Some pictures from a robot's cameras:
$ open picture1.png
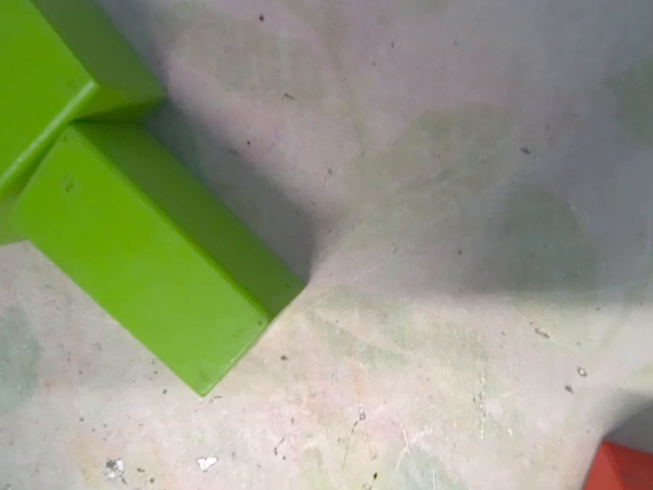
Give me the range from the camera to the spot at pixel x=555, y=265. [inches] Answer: 5.4
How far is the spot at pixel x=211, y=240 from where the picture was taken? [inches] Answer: 5.4
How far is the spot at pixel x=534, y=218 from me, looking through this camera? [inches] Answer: 5.4
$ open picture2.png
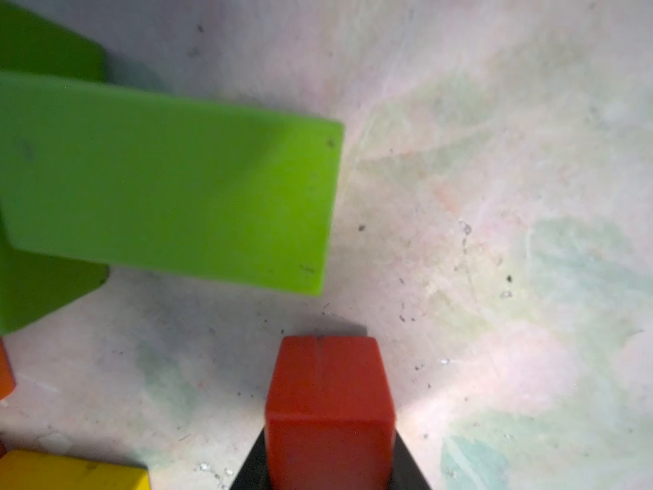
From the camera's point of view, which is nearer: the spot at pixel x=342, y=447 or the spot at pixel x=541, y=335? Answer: spot at pixel x=342, y=447
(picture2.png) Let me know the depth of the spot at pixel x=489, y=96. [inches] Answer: 2.5
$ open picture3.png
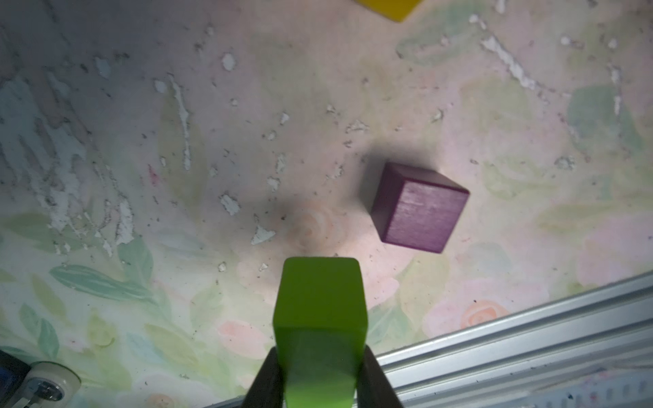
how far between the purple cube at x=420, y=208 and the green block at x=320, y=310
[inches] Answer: 2.2
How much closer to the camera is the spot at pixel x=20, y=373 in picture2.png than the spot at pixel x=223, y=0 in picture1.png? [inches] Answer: 1.9
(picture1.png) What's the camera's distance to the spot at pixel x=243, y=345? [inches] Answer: 5.2
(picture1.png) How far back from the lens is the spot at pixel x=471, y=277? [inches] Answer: 5.7
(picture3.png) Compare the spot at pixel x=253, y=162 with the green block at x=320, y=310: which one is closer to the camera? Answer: green block at x=320, y=310
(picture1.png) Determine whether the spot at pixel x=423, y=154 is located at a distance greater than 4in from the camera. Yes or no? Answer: Yes
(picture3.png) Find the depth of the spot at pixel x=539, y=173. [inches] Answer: 4.5
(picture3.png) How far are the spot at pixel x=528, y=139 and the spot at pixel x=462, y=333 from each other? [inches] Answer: 4.9
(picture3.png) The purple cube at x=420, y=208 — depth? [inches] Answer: 3.7
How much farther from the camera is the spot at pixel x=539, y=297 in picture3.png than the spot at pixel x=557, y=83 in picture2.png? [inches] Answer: 3.3
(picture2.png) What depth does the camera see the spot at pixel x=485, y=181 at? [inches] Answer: 2.8
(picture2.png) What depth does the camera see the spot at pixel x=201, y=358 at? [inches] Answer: 3.6
